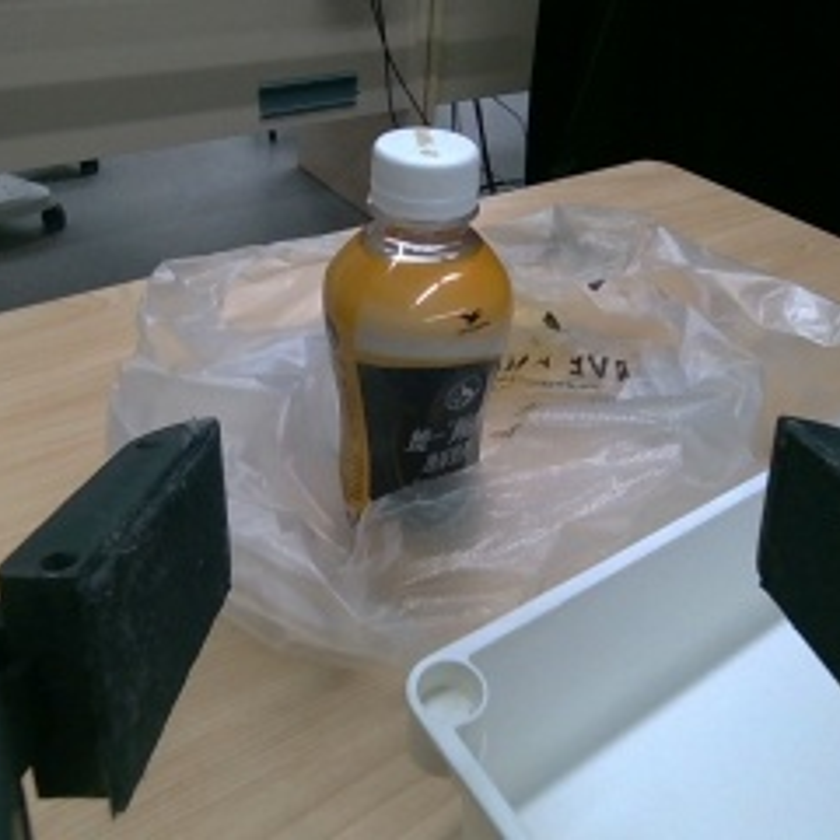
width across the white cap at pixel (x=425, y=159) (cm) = 3
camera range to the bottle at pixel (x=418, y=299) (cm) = 21
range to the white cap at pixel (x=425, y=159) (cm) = 20
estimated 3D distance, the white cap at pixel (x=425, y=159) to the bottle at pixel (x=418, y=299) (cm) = 4
